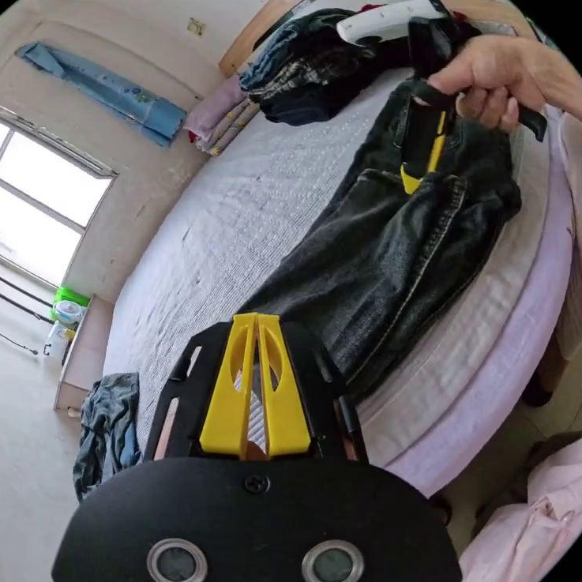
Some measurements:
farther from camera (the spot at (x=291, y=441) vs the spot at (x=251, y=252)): The spot at (x=251, y=252).
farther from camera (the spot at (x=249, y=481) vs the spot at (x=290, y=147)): The spot at (x=290, y=147).
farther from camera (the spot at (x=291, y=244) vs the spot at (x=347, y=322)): The spot at (x=291, y=244).
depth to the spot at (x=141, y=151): 166 centimeters.
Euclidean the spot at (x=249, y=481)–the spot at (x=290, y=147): 86 centimeters.
